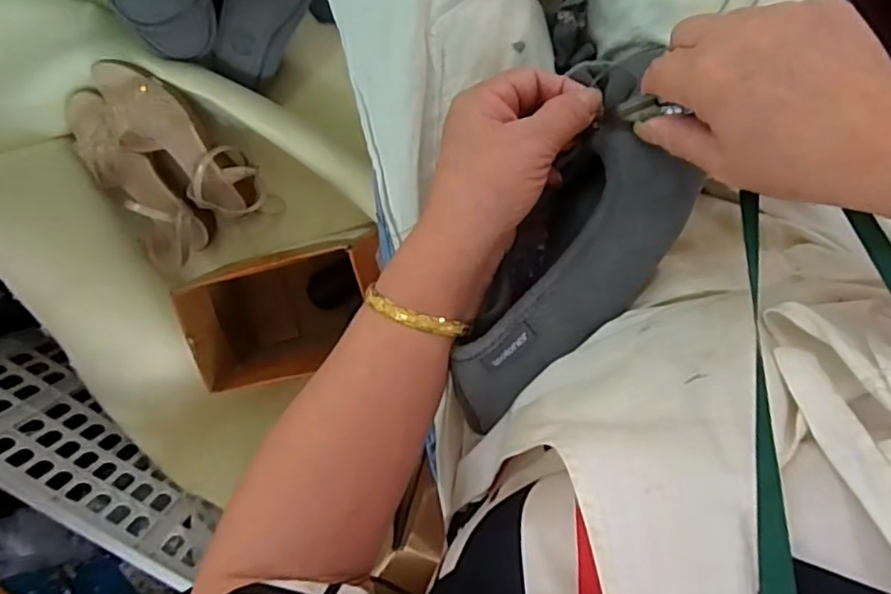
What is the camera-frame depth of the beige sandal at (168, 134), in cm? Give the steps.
Edge pixels: (92, 66), (259, 207)
Actual span across the line of sight ≈ 27.7 cm
Span in pixels = √((259 - 92)² + (207 - 66)²) = 219 px
Focal length ≈ 610 px
Distance from the camera = focal length · actual span / span in pixels = 610 · 27.7 / 219 = 77.2 cm
